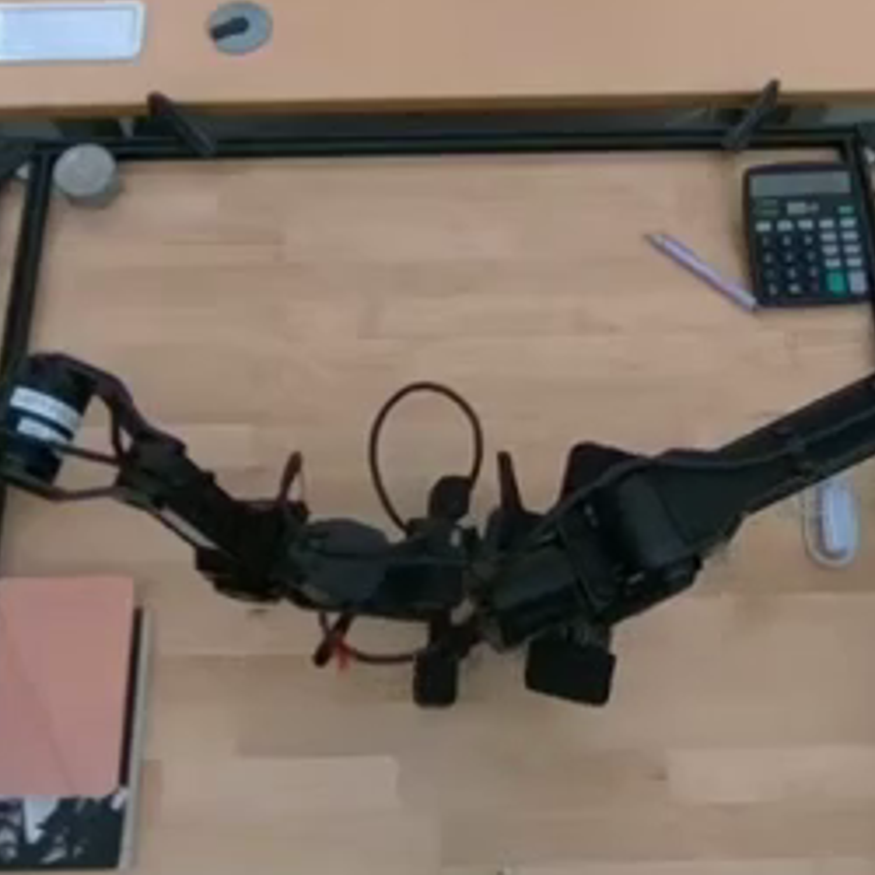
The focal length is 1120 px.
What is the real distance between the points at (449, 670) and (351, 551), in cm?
13.8
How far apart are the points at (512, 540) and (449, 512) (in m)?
0.143
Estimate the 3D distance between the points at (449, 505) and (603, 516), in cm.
28.5
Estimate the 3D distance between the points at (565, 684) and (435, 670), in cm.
13.6
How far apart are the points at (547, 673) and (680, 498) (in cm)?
20.9
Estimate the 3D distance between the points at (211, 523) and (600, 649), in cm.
29.5
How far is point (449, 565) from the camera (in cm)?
86.7
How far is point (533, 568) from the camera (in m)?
0.691
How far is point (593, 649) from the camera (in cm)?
79.6
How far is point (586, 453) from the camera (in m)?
0.847
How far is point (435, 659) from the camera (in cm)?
88.7
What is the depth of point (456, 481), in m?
0.946
